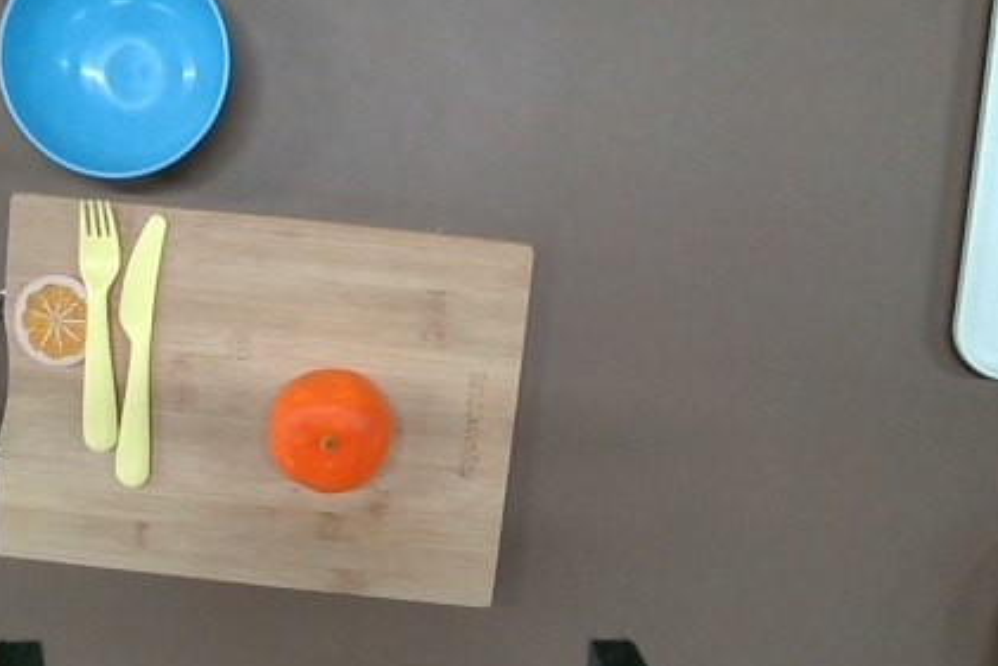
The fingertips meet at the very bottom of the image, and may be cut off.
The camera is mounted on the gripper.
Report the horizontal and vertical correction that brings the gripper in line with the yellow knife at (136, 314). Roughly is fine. 141 mm to the left; 26 mm up
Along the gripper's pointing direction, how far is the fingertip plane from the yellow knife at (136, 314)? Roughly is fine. 413 mm
